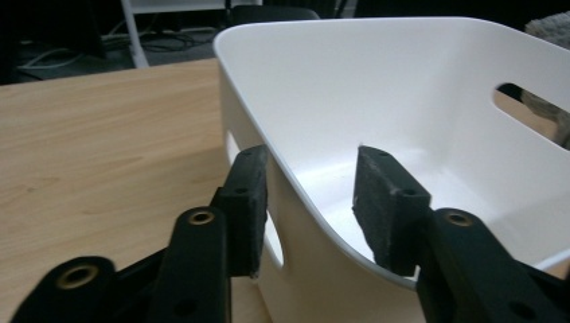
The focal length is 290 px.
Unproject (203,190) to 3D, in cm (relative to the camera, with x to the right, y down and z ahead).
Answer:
(-7.6, 2.6, 27.3)

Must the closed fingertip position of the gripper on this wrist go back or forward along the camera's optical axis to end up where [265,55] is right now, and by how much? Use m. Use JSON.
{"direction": "forward", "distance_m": 0.115}

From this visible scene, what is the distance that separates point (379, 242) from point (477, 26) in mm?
287

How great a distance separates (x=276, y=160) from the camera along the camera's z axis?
0.10 m

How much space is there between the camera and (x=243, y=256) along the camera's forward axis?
7.7 centimetres

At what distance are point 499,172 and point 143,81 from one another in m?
0.44

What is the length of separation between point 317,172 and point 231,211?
0.22m

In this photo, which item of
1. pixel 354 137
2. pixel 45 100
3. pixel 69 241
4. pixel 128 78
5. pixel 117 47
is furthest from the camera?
pixel 117 47

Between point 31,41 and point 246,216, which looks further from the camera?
point 31,41

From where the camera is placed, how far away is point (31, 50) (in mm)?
1619

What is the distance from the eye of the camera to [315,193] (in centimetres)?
27.5

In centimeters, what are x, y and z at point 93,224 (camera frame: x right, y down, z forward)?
(-15.6, 5.0, 23.6)

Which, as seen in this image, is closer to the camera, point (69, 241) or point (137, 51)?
point (69, 241)

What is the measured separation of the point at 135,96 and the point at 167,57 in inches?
60.80

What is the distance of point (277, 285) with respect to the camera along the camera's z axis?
154mm

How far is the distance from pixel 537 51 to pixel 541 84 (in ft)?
0.09

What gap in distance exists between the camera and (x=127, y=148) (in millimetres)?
303

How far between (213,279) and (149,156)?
0.28 metres

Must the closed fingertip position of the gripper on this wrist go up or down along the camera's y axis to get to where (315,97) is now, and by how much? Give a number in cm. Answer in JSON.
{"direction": "up", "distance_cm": 6.6}

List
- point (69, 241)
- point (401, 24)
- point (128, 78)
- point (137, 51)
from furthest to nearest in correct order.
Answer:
point (137, 51) > point (128, 78) > point (401, 24) > point (69, 241)

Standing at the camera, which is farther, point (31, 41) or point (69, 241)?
point (31, 41)

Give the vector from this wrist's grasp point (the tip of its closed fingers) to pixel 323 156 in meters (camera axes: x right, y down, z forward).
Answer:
(0.029, -0.013, 0.181)

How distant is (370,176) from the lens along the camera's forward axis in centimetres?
9.0

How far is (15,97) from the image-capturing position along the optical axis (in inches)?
13.67

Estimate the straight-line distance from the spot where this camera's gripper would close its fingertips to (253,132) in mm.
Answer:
36

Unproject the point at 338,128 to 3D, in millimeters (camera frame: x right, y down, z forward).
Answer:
(52, -33, 289)

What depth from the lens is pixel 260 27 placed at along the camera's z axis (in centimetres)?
21.7
